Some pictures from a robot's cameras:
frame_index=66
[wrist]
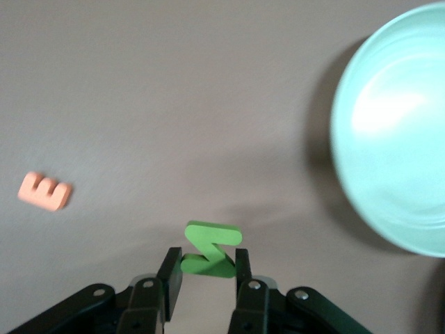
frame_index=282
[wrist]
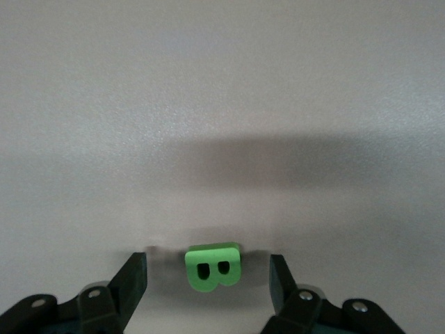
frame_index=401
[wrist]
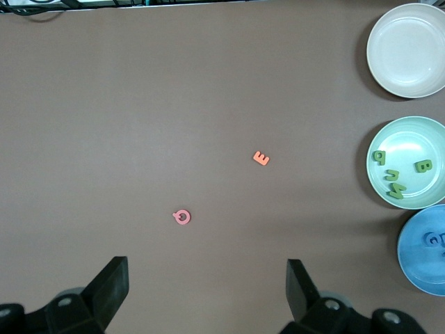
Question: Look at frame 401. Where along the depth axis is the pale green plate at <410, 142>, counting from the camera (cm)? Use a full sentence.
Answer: The pale green plate at <410, 142> lies at roughly 58.5 centimeters from the camera.

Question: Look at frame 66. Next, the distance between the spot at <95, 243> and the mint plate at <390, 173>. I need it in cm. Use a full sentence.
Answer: Between the spot at <95, 243> and the mint plate at <390, 173>, the distance is 25.0 centimeters.

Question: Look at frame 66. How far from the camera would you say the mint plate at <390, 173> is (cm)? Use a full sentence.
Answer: Measured from the camera, the mint plate at <390, 173> is 22.8 centimeters away.

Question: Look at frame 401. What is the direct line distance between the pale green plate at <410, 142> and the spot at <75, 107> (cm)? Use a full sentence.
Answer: Taking depth into account, the pale green plate at <410, 142> and the spot at <75, 107> are 74.8 centimeters apart.

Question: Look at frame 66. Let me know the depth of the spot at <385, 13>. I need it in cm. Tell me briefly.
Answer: The scene depth at the spot at <385, 13> is 23.1 centimeters.

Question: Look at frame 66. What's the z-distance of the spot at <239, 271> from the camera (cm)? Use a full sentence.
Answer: The distance from the camera to the spot at <239, 271> is 13.2 centimeters.

